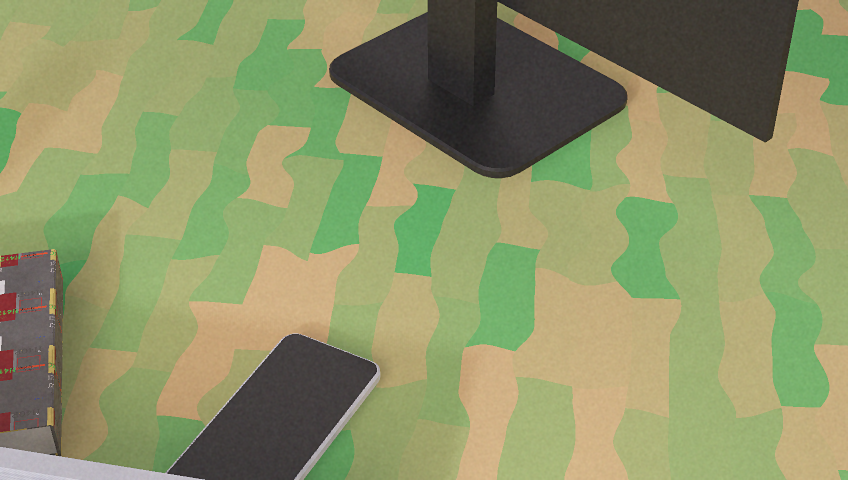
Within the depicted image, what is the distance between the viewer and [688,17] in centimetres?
96.5

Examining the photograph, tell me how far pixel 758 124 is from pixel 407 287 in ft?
0.890

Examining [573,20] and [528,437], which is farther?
[573,20]

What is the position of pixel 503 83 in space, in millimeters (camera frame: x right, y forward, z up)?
(67, 1178, 133)

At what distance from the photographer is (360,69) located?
1.196 meters

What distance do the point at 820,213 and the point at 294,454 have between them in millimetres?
454

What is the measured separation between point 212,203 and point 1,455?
1.099 ft

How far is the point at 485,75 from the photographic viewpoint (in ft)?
3.756

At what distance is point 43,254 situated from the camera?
985mm

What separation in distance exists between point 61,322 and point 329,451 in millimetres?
224

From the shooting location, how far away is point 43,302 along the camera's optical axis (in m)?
0.947

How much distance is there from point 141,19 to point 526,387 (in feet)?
1.872

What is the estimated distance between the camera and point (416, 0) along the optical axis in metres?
1.302

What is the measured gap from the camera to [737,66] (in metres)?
0.952

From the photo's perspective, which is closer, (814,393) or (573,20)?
(814,393)

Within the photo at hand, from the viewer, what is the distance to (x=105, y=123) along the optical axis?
1156 millimetres

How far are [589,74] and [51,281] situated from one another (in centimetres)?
48.9

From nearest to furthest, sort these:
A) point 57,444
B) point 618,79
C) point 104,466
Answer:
1. point 104,466
2. point 57,444
3. point 618,79

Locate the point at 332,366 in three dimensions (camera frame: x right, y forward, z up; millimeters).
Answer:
(-61, 928, -84)

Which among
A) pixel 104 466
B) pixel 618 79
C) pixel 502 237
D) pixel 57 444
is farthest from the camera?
pixel 618 79

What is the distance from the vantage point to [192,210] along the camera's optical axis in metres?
1.067

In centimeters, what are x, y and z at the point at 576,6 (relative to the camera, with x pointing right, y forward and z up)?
(11.5, 104.4, 17.5)
